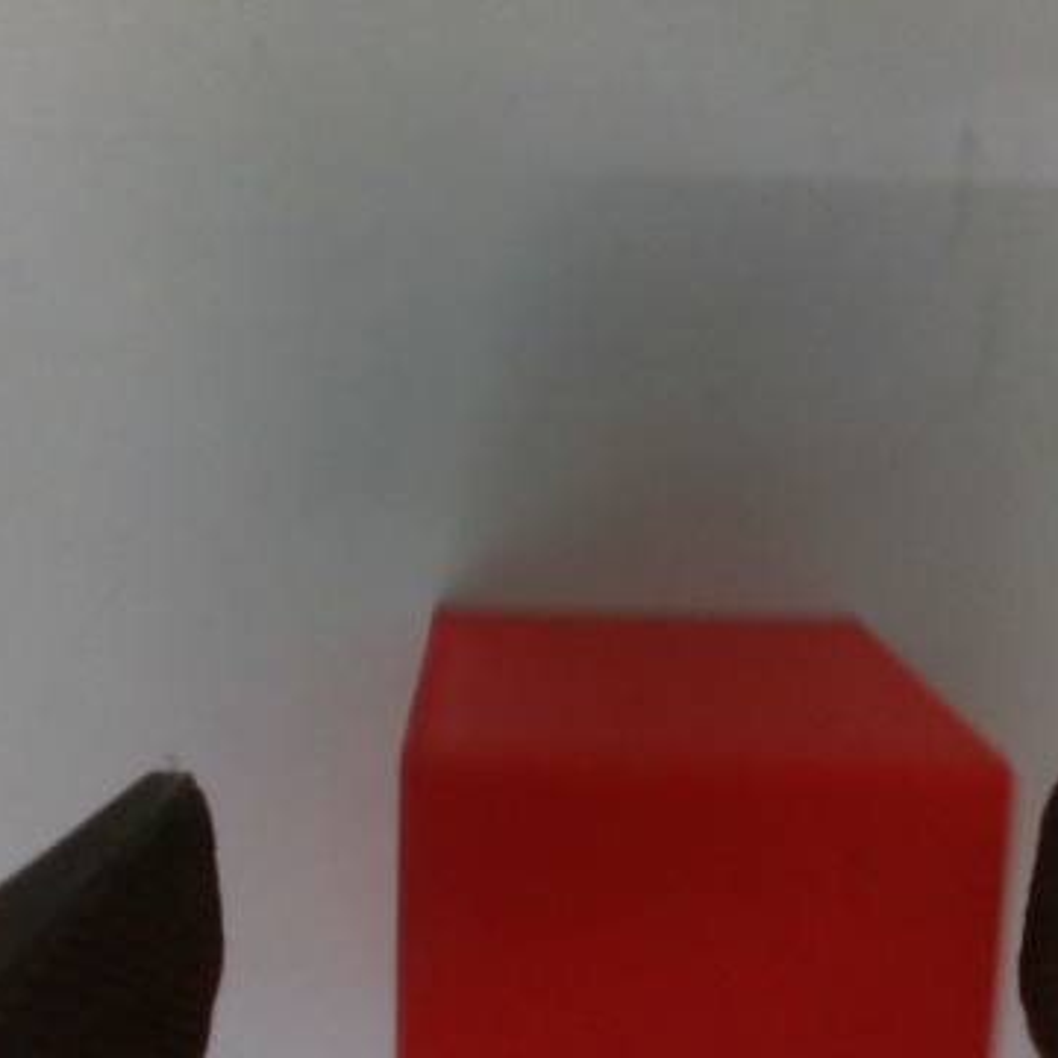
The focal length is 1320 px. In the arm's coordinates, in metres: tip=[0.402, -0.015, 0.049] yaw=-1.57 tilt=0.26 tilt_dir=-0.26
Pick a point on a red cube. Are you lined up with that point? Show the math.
Red cube: at (697, 824)
Going straight down, the gripper lands at: (612, 894)
Offset right in the image ≈ 0.006 m
Offset up in the image ≈ 0.010 m
Image right, in the arm's axes = (cos(yaw), sin(yaw)) = (cos(-1.57), sin(-1.57)) = (0.001, -1.000)
Image up, in the arm's axes = (-sin(yaw), cos(yaw)) = (1.000, 0.001)
Move = offset right × image right + offset up × image up = 0.006 × (0.001, -1.000) + 0.010 × (1.000, 0.001) = (0.010, -0.006) m
New position = tip + move = (0.402, -0.015) + (0.010, -0.006) = (0.412, -0.021) m
Distance to move = √(0.010² + (-0.006)²) = 0.012 m
Lined up (within 0.02 m)? 0.012 < 0.02, so yes
